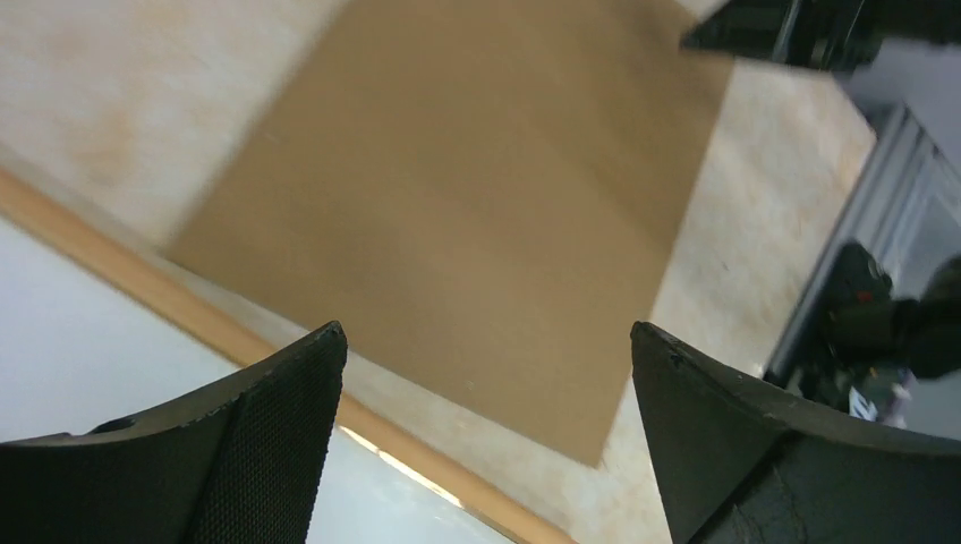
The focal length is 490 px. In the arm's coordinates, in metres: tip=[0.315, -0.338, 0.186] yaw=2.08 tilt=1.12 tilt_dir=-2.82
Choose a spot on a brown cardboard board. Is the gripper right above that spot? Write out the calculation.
Brown cardboard board: pixel (445, 204)
Going straight down, the gripper lands at: (391, 357)
Offset right in the picture: about 0.031 m
Offset up in the picture: about 0.101 m
Picture right, in the arm's axes = (cos(yaw), sin(yaw)) = (cos(2.08), sin(2.08)) = (-0.487, 0.873)
Picture up, in the arm's axes = (-sin(yaw), cos(yaw)) = (-0.873, -0.487)
Move = offset right * picture right + offset up * picture up = 0.031 * (-0.487, 0.873) + 0.101 * (-0.873, -0.487) = (-0.103, -0.022) m
Goal = tip + move = (0.315, -0.338) + (-0.103, -0.022) = (0.212, -0.360) m
Length of the move = sqrt((-0.103)^2 + (-0.022)^2) = 0.105 m
Lined up (within 0.02 m)? 0.105 >= 0.02, so no
